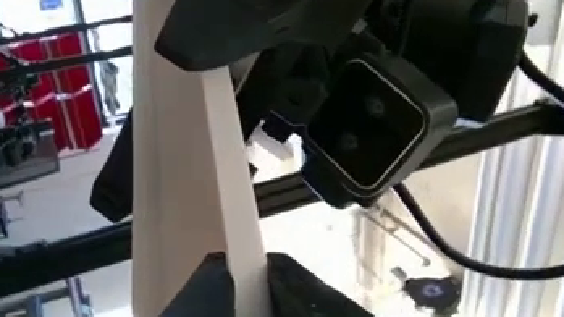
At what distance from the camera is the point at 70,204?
3290 mm

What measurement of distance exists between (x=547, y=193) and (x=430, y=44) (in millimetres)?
1577

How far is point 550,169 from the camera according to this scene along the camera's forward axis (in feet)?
5.345

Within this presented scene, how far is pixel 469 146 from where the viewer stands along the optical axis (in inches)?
23.50

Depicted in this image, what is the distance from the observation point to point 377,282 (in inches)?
113.89

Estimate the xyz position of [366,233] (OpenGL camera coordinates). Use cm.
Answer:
(43.6, -40.3, -285.3)

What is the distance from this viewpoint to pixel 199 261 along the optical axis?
0.351 ft

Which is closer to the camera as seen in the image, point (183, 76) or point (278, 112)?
point (183, 76)

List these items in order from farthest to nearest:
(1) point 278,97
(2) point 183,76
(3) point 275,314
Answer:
1. (1) point 278,97
2. (2) point 183,76
3. (3) point 275,314

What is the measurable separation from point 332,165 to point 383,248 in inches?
105.80

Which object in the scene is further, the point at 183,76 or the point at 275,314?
the point at 183,76

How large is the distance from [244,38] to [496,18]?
6.05 inches

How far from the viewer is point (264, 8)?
0.518 feet

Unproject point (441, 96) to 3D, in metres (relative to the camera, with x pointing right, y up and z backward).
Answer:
(0.065, 0.025, -0.231)

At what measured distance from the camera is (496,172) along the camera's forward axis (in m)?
1.770

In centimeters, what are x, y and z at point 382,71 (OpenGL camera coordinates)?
(4.0, 3.5, -22.3)

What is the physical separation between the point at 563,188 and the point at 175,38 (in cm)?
171.4

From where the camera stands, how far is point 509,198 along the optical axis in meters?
1.812

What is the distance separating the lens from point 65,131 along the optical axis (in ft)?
9.514

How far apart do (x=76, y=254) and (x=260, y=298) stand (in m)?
0.476

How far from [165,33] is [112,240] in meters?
0.438

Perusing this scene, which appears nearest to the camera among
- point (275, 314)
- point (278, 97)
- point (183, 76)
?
point (275, 314)
